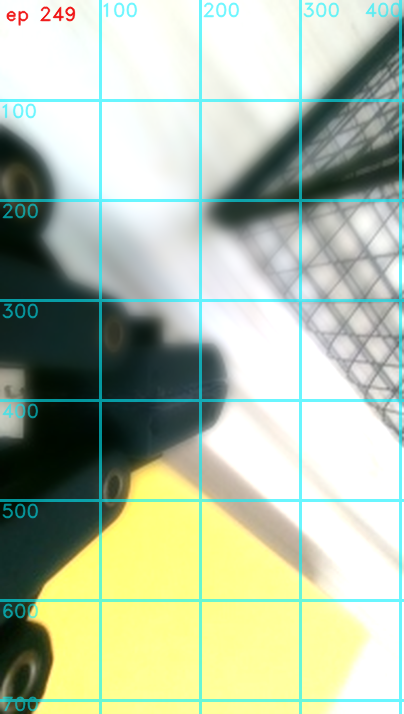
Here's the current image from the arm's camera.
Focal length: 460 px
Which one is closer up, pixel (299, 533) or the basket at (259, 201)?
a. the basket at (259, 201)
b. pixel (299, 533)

a

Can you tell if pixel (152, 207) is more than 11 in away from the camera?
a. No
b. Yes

a

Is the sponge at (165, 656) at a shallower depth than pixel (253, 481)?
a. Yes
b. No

a

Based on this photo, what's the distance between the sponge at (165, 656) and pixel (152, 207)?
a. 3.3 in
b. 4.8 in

b

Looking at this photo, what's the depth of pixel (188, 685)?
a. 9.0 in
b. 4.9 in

b

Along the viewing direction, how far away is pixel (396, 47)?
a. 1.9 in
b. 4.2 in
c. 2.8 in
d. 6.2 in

d

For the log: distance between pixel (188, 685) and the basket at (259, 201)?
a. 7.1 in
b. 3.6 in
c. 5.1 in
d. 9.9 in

c

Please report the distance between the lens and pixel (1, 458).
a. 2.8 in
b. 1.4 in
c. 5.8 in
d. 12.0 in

a

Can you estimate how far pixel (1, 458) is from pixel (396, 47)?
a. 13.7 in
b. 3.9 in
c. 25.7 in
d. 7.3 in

d

